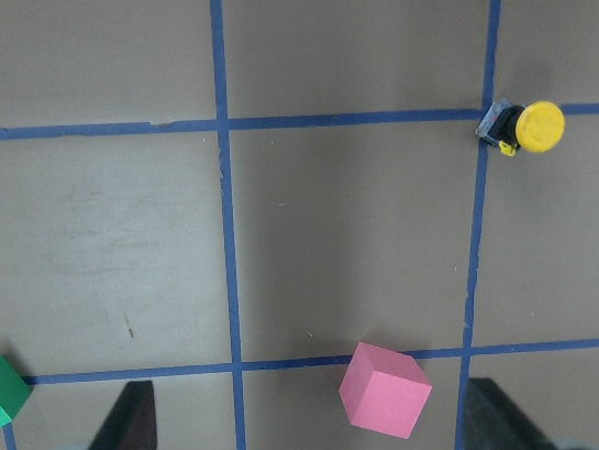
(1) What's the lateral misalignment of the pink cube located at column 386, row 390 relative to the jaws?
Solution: 8.7 cm right
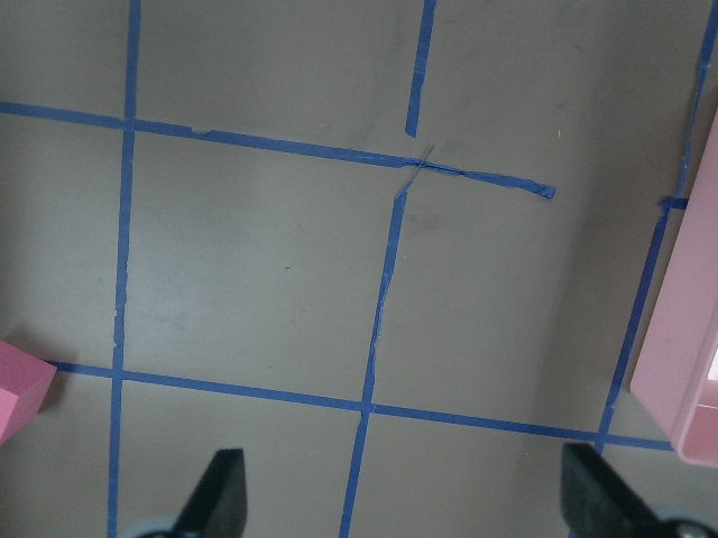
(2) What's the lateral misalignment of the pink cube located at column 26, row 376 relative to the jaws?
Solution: 32.0 cm left
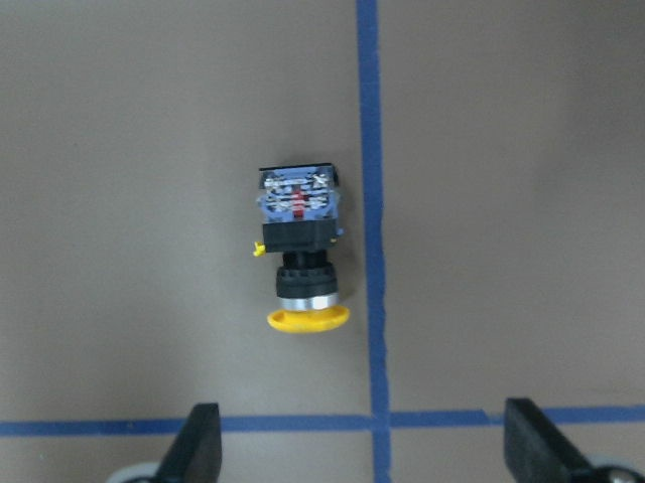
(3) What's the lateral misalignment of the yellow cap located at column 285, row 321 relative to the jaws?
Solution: 3.0 cm left
